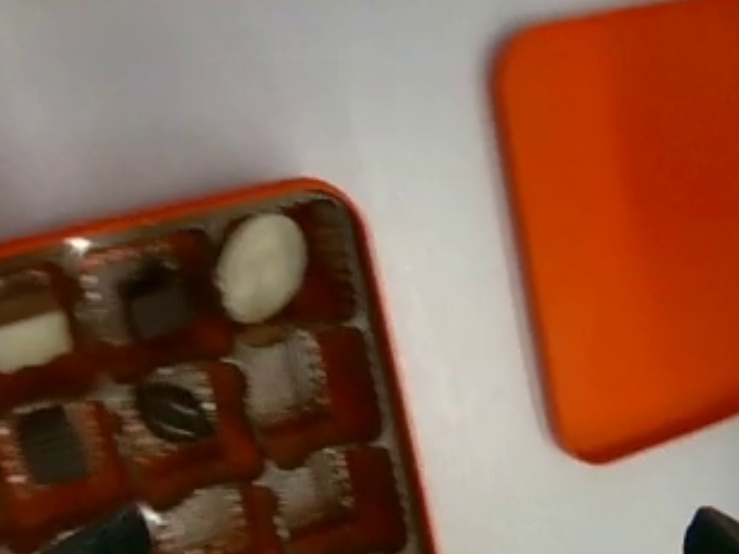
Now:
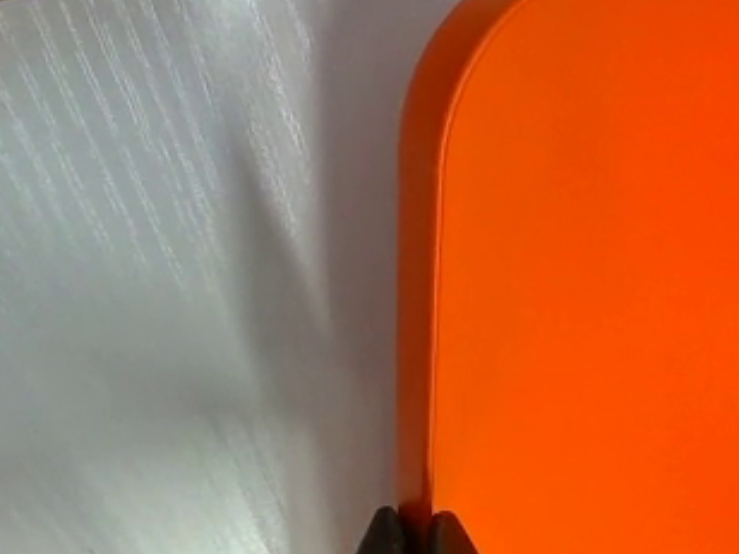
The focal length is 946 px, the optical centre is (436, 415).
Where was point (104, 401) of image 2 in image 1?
[367, 113]
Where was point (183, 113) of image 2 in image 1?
[411, 1]
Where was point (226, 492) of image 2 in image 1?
[407, 176]
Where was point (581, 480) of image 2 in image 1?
[567, 213]
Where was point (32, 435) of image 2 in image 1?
[338, 120]
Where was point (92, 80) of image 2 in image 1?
out of view
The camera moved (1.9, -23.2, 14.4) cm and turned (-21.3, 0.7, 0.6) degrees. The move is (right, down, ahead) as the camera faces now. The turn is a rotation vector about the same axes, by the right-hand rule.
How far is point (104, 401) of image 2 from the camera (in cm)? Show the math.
In image 1: (367, 113)
Lens distortion: small
Corrected for the turn = (367, 113) rotated by (21.3, -0.7, -0.6) degrees = (332, -351)
Shift in y = -351 − 401 = -752 px
Pixels from centre = -351 − 415 = -766 px
Depth = (focal length × move down − pixels from centre × move ahead) / shift = (946 × (-23.2) − (-766) × 14.4) / (-752) = (-21947.2 − (-11030.4)) / (-752) = -10916.8 / (-752) = 14.5 cm
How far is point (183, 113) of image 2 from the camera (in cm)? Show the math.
In image 1: (411, 1)
Lens distortion: small
Corrected for the turn = (411, 1) rotated by (21.3, -0.7, -0.6) degrees = (382, -529)
Shift in y = -529 − 113 = -642 px
Pixels from centre = -529 − 415 = -944 px
Depth = (focal length × move down − pixels from centre × move ahead) / shift = (946 × (-23.2) − (-944) × 14.4) / (-642) = (-21947.2 − (-13593.6)) / (-642) = -8353.6 / (-642) = 13.0 cm
